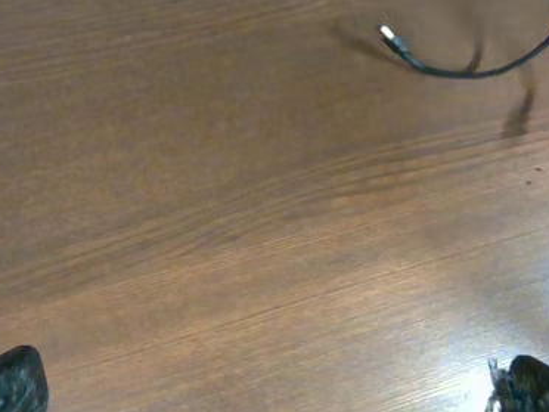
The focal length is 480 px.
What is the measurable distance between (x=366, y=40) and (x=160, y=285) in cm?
27.7

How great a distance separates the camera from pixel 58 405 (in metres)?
0.357

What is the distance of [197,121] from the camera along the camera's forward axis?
40.2 centimetres

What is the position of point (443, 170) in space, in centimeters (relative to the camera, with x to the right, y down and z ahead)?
(14.7, -3.1, 41.4)

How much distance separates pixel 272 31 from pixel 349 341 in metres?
0.272

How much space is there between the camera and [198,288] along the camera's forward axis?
38.0cm

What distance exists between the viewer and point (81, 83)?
1.311 ft

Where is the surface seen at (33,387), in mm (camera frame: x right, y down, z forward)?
(-46, 34, 91)

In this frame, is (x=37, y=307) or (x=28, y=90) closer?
(x=37, y=307)

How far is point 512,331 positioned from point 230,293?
0.780ft

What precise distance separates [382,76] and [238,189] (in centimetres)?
16.4

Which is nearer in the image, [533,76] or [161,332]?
[161,332]

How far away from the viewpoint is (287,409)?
37.1 cm

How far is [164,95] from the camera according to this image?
0.404 meters

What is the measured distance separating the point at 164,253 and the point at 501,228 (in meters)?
0.285

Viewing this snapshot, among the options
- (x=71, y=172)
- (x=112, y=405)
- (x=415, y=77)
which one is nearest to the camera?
(x=112, y=405)

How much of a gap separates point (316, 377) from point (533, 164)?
10.50 inches

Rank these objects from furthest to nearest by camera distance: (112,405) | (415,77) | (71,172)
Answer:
(415,77), (71,172), (112,405)

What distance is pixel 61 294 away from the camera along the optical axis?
37.0 cm

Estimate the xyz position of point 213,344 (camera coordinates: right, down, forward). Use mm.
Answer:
(-47, 108, 374)

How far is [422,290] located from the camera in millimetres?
395

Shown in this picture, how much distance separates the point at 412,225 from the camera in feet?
1.325
